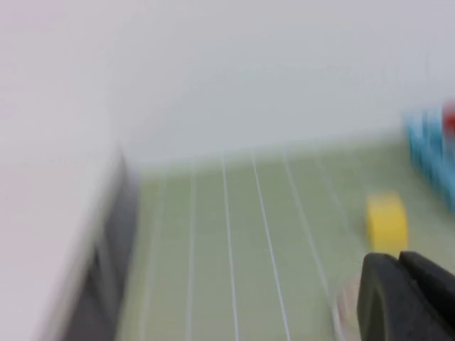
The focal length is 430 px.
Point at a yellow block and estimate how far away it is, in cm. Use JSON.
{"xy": [386, 212], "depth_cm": 50.9}
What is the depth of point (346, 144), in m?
0.747
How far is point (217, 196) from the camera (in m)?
0.663
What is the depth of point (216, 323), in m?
0.454
